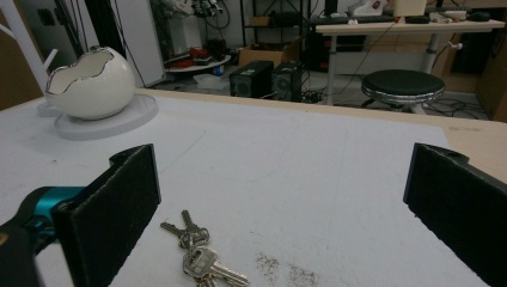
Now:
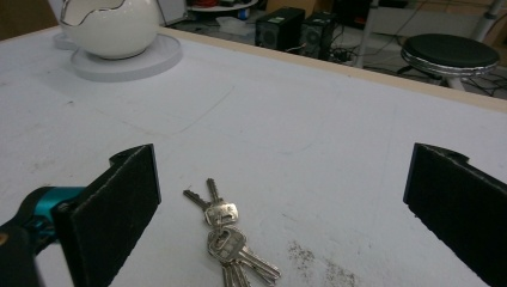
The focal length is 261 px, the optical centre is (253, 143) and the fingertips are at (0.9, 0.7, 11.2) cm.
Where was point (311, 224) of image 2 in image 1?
[275, 236]
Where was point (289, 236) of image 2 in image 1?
[256, 249]
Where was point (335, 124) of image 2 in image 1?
[295, 152]
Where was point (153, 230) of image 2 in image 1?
[134, 260]
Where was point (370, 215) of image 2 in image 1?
[326, 223]
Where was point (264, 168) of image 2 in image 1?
[233, 195]
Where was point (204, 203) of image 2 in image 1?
[180, 231]
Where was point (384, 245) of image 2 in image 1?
[339, 245]
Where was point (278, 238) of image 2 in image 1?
[246, 252]
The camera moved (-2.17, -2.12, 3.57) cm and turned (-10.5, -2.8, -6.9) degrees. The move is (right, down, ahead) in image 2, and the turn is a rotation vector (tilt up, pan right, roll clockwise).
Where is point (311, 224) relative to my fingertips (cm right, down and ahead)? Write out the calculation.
Same point in image 1: (275, 236)
Lens distortion: small
Corrected for the turn = (275, 236) rotated by (10.5, 2.8, 6.9) degrees = (278, 188)
Shift in y = 188 - 224 = -36 px
Pixels from centre = 188 - 143 = 45 px
Depth = (focal length * move down - pixels from centre * move ahead) / shift = (261 * (-2.12) - 45 * 3.57) / (-36) = (-553.32 - 160.65) / (-36) = -713.97 / (-36) = 19.8 cm
Right of the camera = (x - centre x) * depth / focal length = (311 - 253) * 19.8 / 261 = 4.4 cm
Down from the camera = (y - centre y) * depth / focal length = (224 - 143) * 19.8 / 261 = 6.1 cm
From the fingertips = (right, down, depth) - fingertips = (4.4, 6.1, 19.8) - (0.9, 0.7, 11.2) = (3.5, 5.4, 8.6) cm
Would closing now pinch that exact spot? no
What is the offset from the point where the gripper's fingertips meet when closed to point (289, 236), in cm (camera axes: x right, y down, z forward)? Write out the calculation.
Same point in image 1: (256, 249)
Lens distortion: small
Corrected for the turn = (256, 249) rotated by (10.5, 2.8, 6.9) degrees = (259, 197)
Shift in y = 197 - 236 = -39 px
Pixels from centre = 197 - 143 = 54 px
Depth = (focal length * move down - pixels from centre * move ahead) / shift = (261 * (-2.12) - 54 * 3.57) / (-39) = (-553.32 - 192.78) / (-39) = -746.1 / (-39) = 19.1 cm
Right of the camera = (x - centre x) * depth / focal length = (289 - 253) * 19.1 / 261 = 2.6 cm
Down from the camera = (y - centre y) * depth / focal length = (236 - 143) * 19.1 / 261 = 6.8 cm
From the fingertips = (right, down, depth) - fingertips = (2.6, 6.8, 19.1) - (0.9, 0.7, 11.2) = (1.7, 6.1, 7.9) cm
Would closing now pinch that exact spot? no
